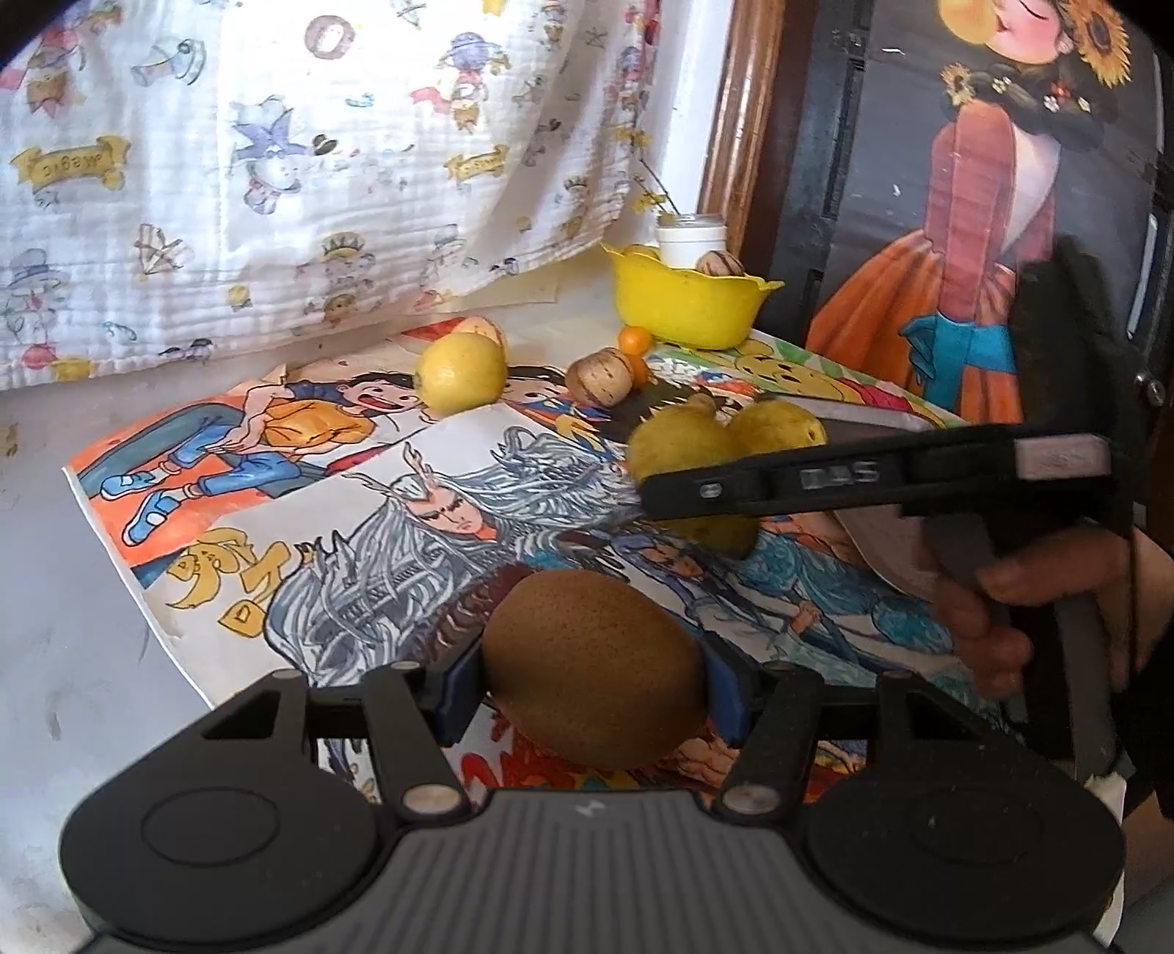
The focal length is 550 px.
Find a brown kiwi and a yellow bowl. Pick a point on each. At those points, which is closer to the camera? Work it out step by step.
Brown kiwi: at (588, 667), depth ≈ 11.9 cm
Yellow bowl: at (690, 310), depth ≈ 55.3 cm
Depths: 11.9 < 55.3
Closer: brown kiwi
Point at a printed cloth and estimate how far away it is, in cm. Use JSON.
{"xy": [221, 177], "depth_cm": 20.7}
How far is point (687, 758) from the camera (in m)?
0.15
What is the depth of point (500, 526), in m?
0.25
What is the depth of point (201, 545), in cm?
17.0
